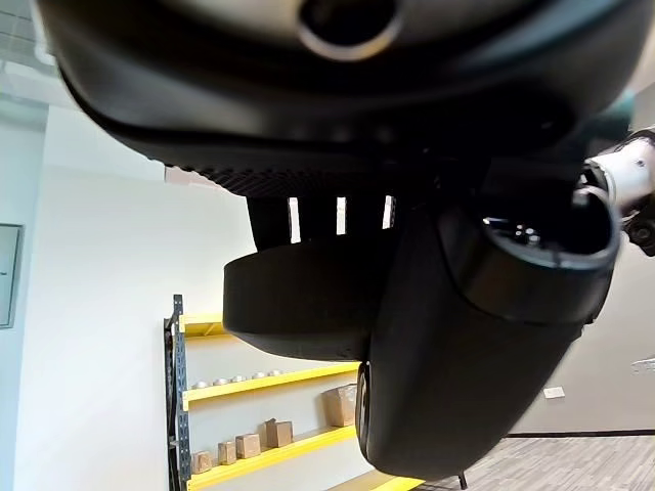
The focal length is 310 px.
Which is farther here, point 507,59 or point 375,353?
point 375,353

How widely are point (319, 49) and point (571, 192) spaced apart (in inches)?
2.16

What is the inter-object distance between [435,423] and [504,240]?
0.159 feet

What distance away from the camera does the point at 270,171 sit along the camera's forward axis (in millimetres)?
69

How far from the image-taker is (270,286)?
100mm

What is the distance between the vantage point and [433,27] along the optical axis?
0.047 meters

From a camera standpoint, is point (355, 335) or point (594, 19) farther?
point (355, 335)

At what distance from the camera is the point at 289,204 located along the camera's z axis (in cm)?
10.7

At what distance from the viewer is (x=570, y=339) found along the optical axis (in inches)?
2.61

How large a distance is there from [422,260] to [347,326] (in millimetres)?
33

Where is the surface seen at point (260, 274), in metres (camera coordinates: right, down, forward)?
(-0.027, 0.005, 0.102)

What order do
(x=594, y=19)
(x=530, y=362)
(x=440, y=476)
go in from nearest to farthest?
(x=594, y=19) < (x=530, y=362) < (x=440, y=476)

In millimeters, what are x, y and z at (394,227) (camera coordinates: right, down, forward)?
(15, -9, 87)

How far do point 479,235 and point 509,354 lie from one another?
2.6cm

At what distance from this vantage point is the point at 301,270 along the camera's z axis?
0.097m

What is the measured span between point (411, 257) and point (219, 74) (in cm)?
5.0

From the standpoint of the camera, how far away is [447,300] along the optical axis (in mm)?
62

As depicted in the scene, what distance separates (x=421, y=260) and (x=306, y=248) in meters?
0.043

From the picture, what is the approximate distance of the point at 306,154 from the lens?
60 mm

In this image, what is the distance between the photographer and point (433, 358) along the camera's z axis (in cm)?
6.7

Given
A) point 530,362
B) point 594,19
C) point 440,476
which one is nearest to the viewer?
point 594,19

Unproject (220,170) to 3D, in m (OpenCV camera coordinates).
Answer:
(-0.027, -0.020, 0.070)

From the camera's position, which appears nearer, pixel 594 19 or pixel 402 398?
pixel 594 19
